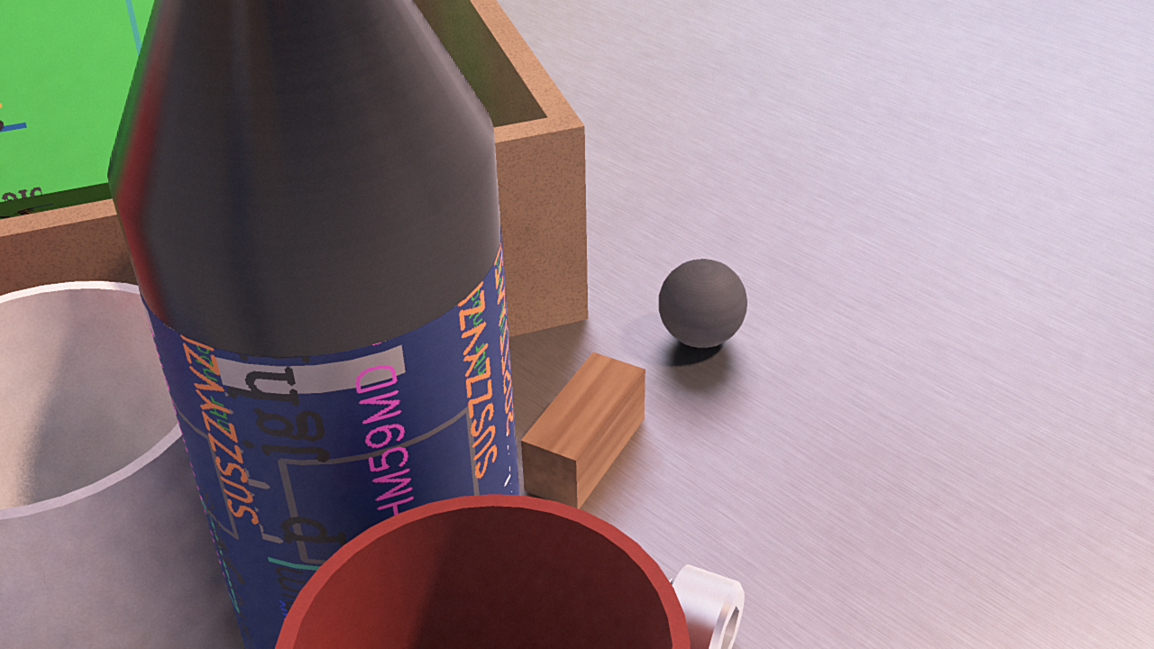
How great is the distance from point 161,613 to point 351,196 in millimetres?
139

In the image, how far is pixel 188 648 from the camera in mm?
302

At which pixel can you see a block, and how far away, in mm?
[583, 430], 357 mm

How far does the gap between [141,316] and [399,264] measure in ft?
0.453

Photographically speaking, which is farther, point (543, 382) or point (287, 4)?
point (543, 382)

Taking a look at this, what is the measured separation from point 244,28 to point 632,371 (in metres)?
0.204

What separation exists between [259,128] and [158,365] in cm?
15.3

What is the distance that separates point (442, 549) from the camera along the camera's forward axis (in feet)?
0.791

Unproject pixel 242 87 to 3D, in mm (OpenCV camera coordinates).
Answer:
(-52, -37, 195)

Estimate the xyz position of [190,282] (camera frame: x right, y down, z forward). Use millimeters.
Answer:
(-64, -7, 208)

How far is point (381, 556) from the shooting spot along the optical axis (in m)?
0.234

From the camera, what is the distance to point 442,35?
0.520m

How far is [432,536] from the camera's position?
0.781ft

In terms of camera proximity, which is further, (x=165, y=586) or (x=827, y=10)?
(x=827, y=10)

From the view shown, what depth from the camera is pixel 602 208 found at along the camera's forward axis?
483mm

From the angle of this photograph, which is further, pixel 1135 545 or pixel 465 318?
pixel 1135 545

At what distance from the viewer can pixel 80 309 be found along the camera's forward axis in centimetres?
32.2

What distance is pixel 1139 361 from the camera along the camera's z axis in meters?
0.407
